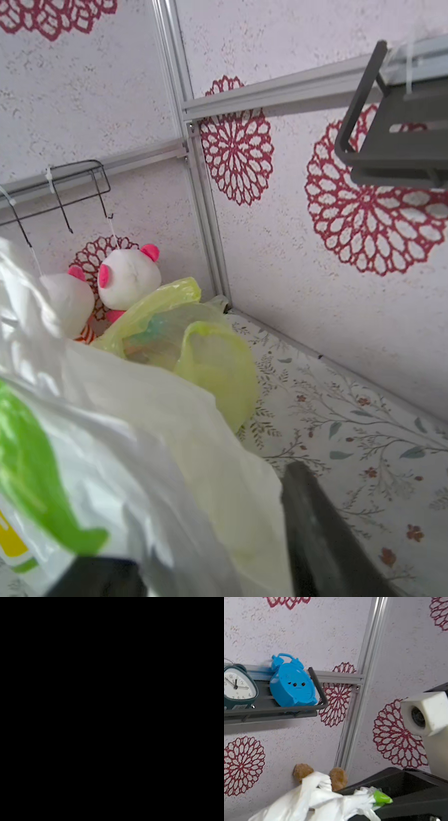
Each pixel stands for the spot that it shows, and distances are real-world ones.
The segment joining the spot at [343, 610] and the spot at [381, 778] has a length of 57.9 centimetres.
The estimated depth of the spot at [228, 752] from the camera is 52.3 centimetres.
In this image, the depth of the spot at [311, 810] is roughly 13.1 centimetres.
Of the spot at [343, 610] and the spot at [426, 803], the one sitting further away is the spot at [343, 610].
As the crow flies, the spot at [265, 629] to the spot at [380, 727] is 53.1 centimetres.
The camera depth at the spot at [265, 629] is 53.3 centimetres.
The spot at [381, 778] sits 24.3 centimetres from the camera.
